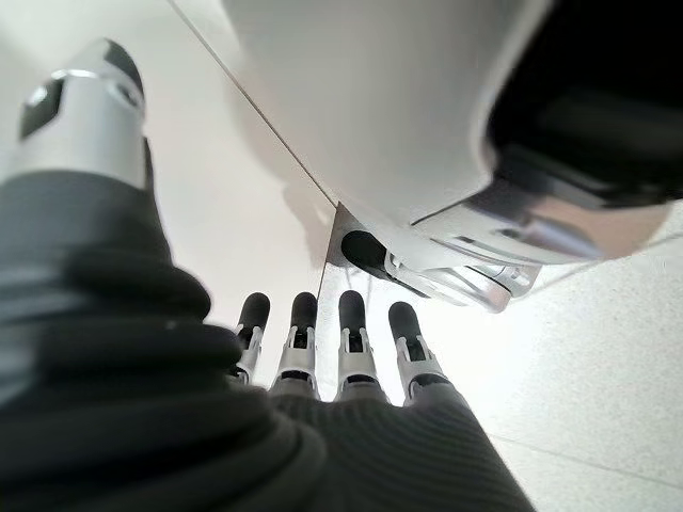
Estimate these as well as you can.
- How far back from the lens is the point at column 497, row 348? Use millimeters.
- 542 mm
- What's the distance from my viewpoint to the point at column 628, row 416? Use millimeters.
- 491 mm
- What's the camera depth reading for the point at column 593, row 351? Use millimeters.
- 512 mm
- Give the depth of the point at column 645, row 444 relative to the camera. Use millimeters.
- 481 mm
